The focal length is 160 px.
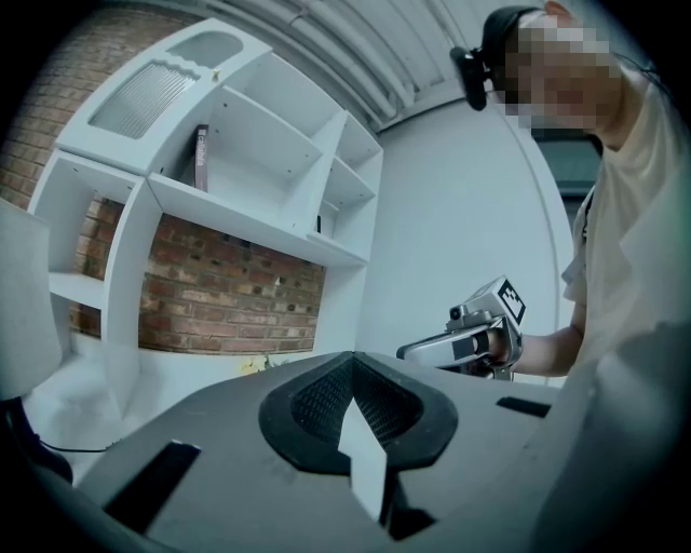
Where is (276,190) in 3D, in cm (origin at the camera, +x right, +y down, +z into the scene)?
(-28.2, -34.5, 59.1)

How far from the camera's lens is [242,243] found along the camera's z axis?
1.851ft

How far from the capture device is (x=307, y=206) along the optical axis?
1.459 feet

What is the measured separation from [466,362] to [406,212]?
970mm

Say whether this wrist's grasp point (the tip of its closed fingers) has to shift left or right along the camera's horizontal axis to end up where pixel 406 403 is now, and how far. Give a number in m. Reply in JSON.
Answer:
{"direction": "right", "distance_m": 0.019}

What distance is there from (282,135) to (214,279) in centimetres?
53.9

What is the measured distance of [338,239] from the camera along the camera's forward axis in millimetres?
761

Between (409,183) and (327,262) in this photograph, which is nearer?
(327,262)

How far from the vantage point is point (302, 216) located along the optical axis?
450 mm

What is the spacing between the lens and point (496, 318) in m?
0.146

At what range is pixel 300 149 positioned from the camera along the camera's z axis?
459 mm

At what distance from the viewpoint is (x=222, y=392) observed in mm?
51

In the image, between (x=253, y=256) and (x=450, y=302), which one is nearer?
(x=253, y=256)

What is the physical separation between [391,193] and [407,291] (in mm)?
686

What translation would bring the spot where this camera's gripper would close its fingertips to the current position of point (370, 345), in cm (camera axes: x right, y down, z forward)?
(13.5, 35.7, 79.6)

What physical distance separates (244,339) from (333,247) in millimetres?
508

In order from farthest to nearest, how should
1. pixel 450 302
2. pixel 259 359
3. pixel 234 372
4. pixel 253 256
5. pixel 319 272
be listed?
pixel 319 272
pixel 450 302
pixel 253 256
pixel 259 359
pixel 234 372

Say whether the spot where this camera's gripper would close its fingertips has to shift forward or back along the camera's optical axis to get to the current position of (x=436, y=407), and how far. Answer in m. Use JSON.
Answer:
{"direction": "back", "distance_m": 0.063}

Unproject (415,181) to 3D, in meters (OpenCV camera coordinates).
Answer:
(0.451, -0.614, 0.938)

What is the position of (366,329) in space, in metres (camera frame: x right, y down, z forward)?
(0.121, 0.330, 0.948)

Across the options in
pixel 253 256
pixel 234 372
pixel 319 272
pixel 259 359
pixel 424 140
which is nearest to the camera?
pixel 234 372

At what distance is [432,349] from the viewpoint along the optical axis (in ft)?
0.466

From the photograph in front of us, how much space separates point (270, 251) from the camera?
0.649 metres

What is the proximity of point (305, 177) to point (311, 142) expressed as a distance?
4.92 inches

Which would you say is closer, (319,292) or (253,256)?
(253,256)

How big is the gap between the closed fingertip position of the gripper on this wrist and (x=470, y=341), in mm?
125

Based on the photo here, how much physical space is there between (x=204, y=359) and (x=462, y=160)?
1.554 meters
